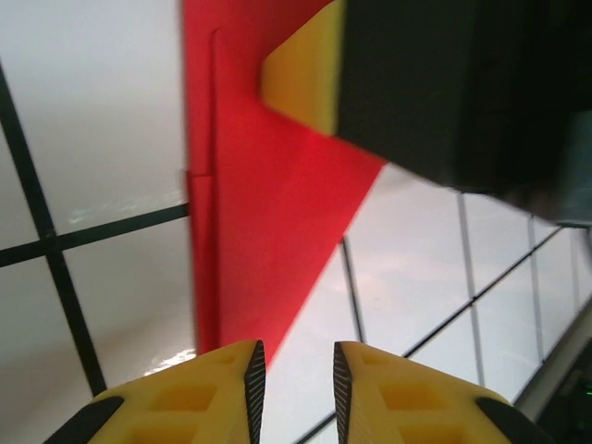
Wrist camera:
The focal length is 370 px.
<question>Work out how far point (254,225) is from the camera's viewpoint. Use m. Just the number.</question>
<answer>0.127</answer>
<question>Which object has the greater depth, point (497,233) or point (286,278)?</question>
<answer>point (497,233)</answer>
<question>Determine whether point (449,231) is positioned farther from the camera than point (170,232). Yes or no?</question>
<answer>Yes.</answer>
<question>Give the depth of point (194,258) relative to the camera. Use m. Just the number.</question>
<answer>0.115</answer>
<question>Now find how far point (497,233) is from point (286,278). Use m. Just the number.</question>
<answer>0.179</answer>
